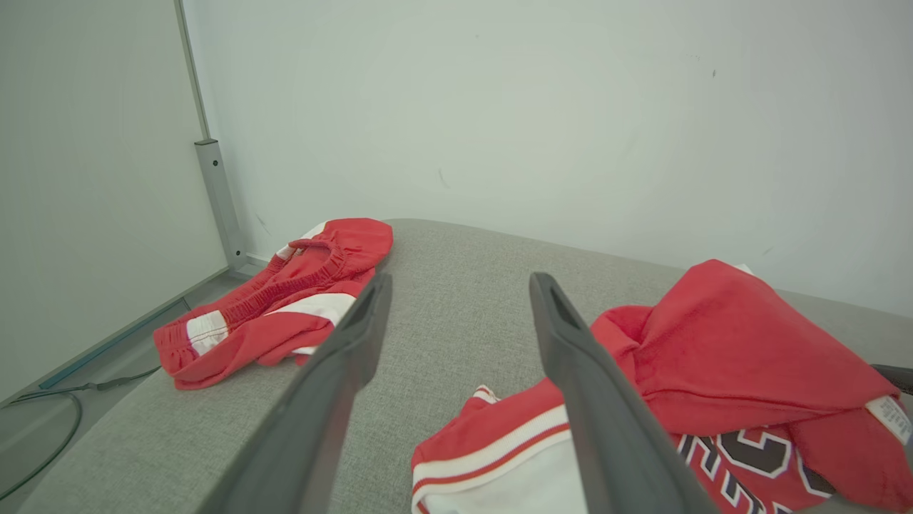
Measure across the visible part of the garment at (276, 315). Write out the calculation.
Actual size ≈ 22.3 cm
Endpoints: (175, 382), (392, 240)
Size in pixels = √((392 - 175)² + (382 - 240)²) = 259 px
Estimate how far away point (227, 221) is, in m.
0.76
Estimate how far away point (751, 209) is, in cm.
51.8
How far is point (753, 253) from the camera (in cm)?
54.2
